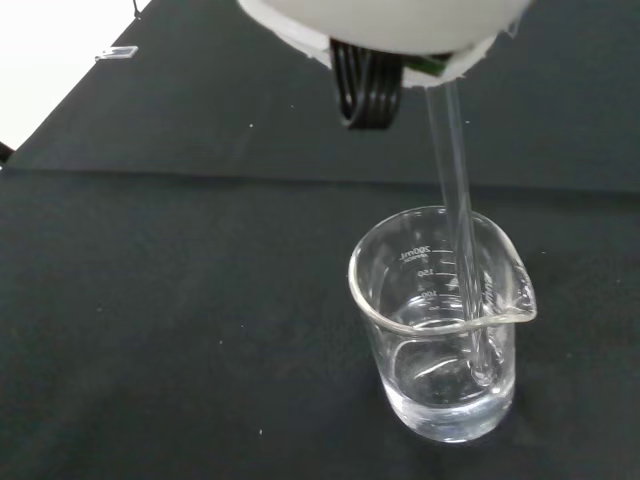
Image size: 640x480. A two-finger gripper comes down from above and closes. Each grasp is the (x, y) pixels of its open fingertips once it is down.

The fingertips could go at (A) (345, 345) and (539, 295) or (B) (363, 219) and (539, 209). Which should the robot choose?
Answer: A

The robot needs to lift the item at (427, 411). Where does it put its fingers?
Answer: [[338, 315], [547, 294]]

